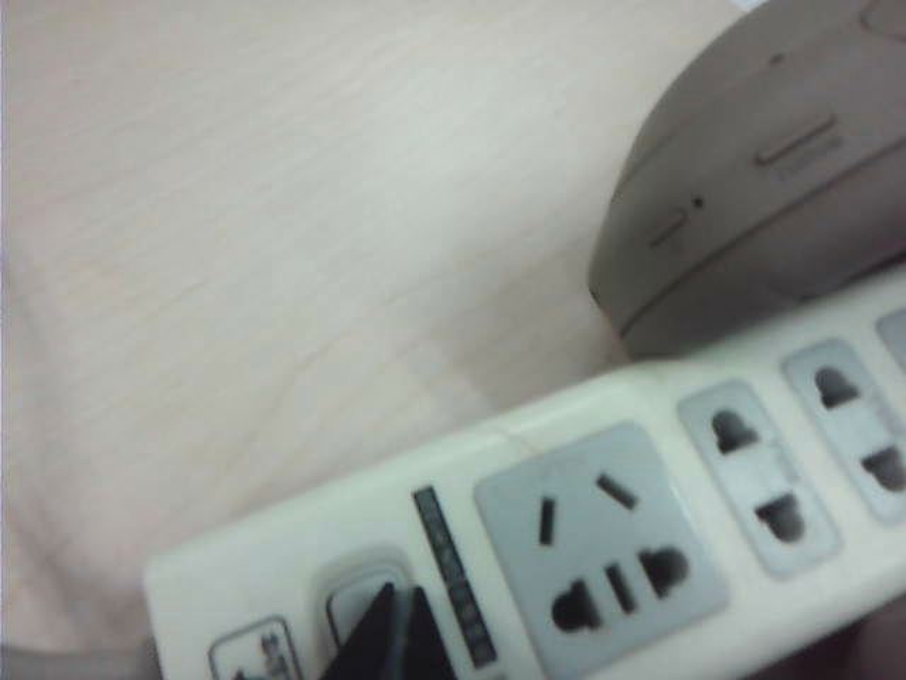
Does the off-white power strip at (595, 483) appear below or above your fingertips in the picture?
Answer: In the picture, the off-white power strip at (595, 483) is above the fingertips.
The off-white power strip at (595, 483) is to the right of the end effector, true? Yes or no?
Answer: Yes
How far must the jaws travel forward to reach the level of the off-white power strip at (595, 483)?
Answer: The off-white power strip at (595, 483): 21 millimetres.
